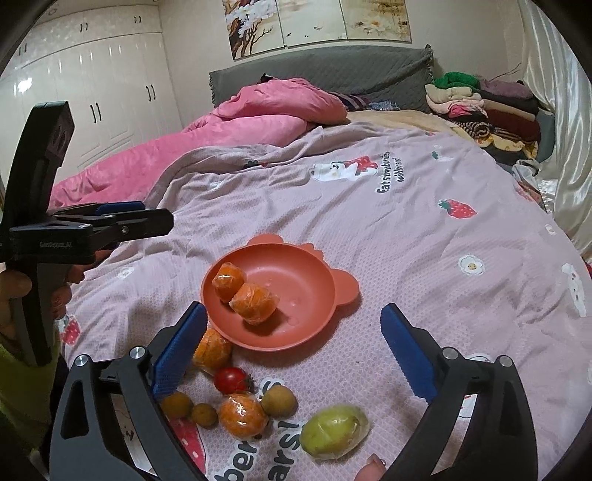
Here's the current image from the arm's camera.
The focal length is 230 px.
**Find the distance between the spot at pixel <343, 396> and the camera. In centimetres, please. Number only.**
14.6

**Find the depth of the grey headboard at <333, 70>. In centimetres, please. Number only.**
150.8

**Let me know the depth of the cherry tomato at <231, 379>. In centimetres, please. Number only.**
16.1

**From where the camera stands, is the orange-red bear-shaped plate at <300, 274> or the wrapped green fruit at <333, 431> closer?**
wrapped green fruit

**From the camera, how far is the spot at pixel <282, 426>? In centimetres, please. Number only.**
13.9

